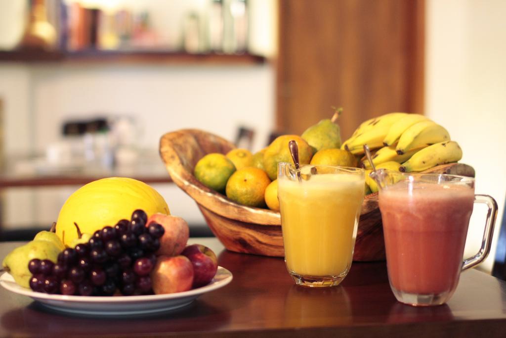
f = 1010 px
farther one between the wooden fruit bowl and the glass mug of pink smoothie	wooden fruit bowl
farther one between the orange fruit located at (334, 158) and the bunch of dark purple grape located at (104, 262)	orange fruit
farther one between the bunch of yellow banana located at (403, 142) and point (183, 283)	bunch of yellow banana located at (403, 142)
